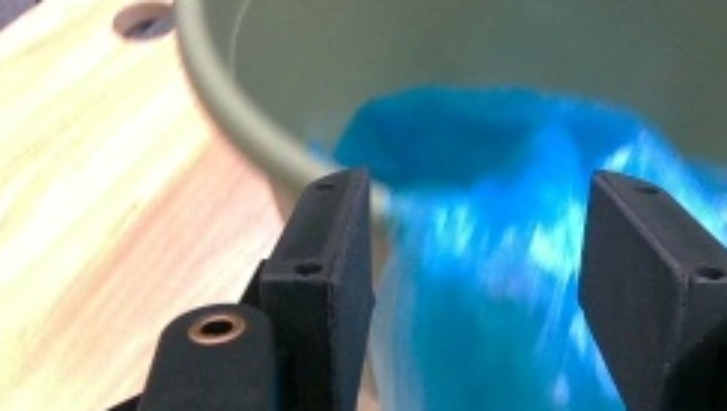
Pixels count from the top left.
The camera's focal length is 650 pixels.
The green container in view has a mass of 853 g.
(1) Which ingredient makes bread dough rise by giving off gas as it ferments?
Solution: Yeast
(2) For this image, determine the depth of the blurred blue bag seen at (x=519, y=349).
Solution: 13.6 centimetres
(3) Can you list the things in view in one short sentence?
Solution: There is a shiny blue plastic bag, a green round container, a light wooden surface and two black gripper jaws.
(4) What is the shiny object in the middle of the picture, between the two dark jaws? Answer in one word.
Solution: Bag
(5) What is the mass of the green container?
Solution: 853 g
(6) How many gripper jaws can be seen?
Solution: Two jaws
